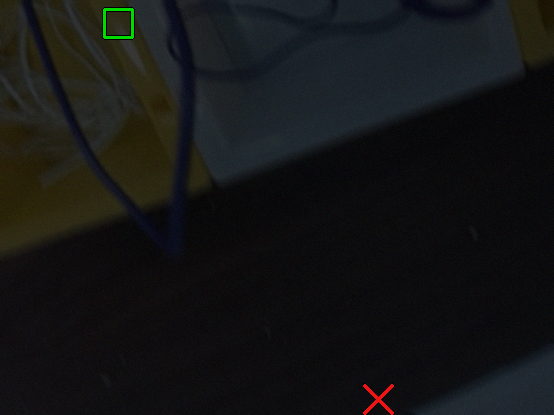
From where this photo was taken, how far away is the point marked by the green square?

The depth is 6.0 inches.

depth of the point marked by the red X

I'd estimate 14.2 inches.

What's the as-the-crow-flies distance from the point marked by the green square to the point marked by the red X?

Roughly 12.6 inches.

